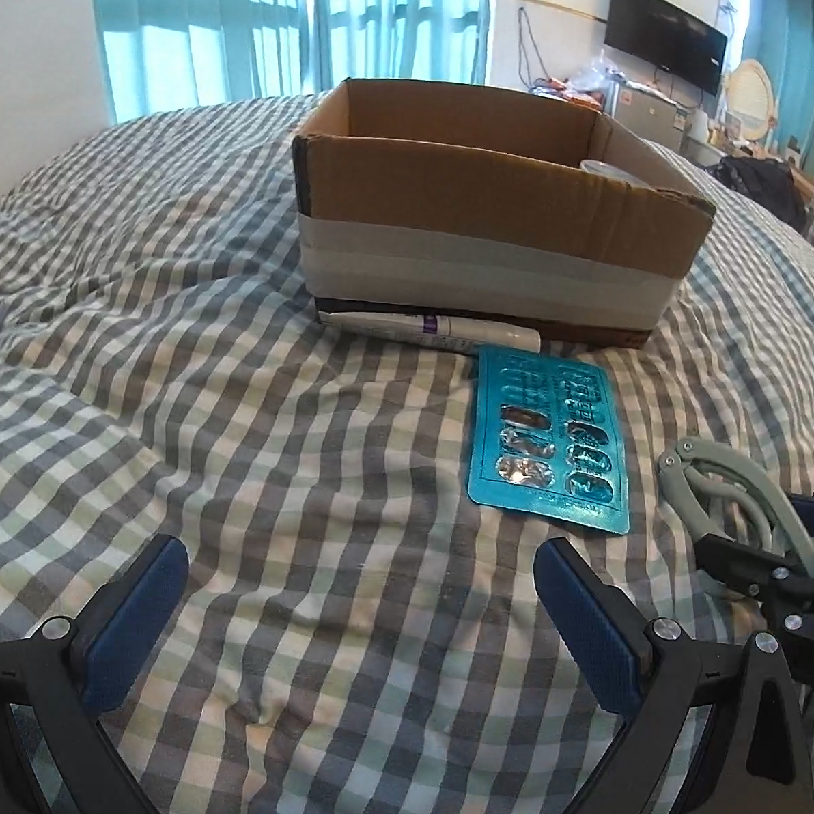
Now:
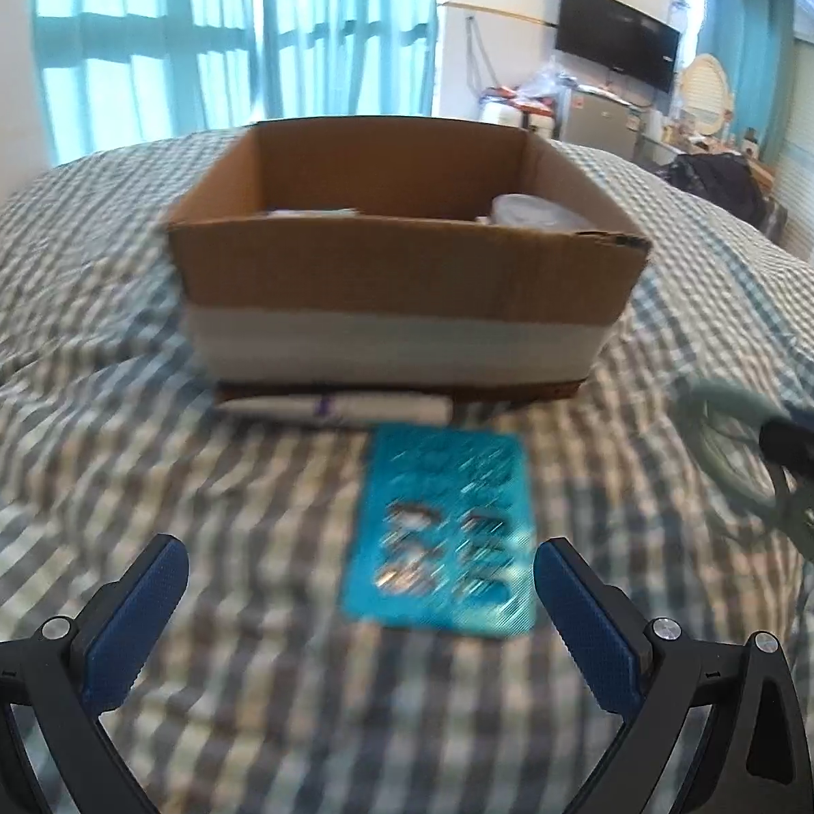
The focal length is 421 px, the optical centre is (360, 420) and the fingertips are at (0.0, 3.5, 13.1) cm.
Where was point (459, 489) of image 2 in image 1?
[560, 402]
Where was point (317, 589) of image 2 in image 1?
[439, 478]
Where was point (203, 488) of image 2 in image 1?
[310, 391]
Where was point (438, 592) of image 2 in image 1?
[553, 485]
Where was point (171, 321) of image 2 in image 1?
[265, 248]
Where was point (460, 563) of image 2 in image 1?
[569, 461]
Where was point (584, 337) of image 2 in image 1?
[658, 289]
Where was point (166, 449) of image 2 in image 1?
[269, 355]
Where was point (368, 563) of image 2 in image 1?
[488, 455]
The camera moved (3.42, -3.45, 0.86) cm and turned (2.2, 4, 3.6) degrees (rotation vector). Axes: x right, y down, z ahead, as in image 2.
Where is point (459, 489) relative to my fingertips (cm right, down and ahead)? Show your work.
Same point in image 1: (560, 402)
Lens distortion: significant, but it mostly cancels in the depth
With the camera's turn undone = (560, 402) rotated by (-2.2, -4, -3.6) degrees = (524, 407)
Disparity in y = 407 - 489 = -82 px
Pixels from centre = 407 - 420 = -13 px
Depth = (focal length * move down - pixels from centre * move ahead) / disparity = (421 * (-3.45) - (-13) * 0.86) / (-82) = (-1452.45 - (-11.18)) / (-82) = -1441.27 / (-82) = 17.6 cm
Right of the camera: about 4.3 cm
Down from the camera: about 3.0 cm
From the fingertips = (right, down, depth) - fingertips = (4.3, 3.0, 17.6) - (0.0, 3.5, 13.1) = (4.3, -0.5, 4.5) cm
Between the fingers? no
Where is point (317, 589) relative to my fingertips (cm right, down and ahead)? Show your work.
Same point in image 1: (439, 478)
Lens distortion: too large to triangulate
Depth by eye: about 13.9 cm
Right of the camera: about -1.5 cm
Down from the camera: about 6.0 cm
From the fingertips = (right, down, depth) - fingertips = (-1.5, 6.0, 13.9) - (0.0, 3.5, 13.1) = (-1.5, 2.5, 0.8) cm
Between the fingers? no
